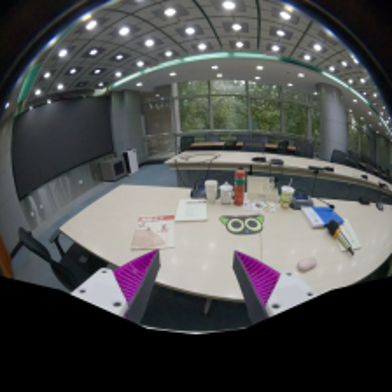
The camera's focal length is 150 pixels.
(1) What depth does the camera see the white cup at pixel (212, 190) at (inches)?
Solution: 37.6 in.
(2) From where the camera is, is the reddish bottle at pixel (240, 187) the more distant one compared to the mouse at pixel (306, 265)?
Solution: Yes.
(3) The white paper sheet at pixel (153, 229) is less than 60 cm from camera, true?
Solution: No.
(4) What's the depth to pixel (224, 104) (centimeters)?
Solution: 457.3 cm.
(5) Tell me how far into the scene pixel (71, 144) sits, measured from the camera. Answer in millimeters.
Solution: 2767 mm.
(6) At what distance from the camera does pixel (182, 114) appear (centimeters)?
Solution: 501.0 cm.
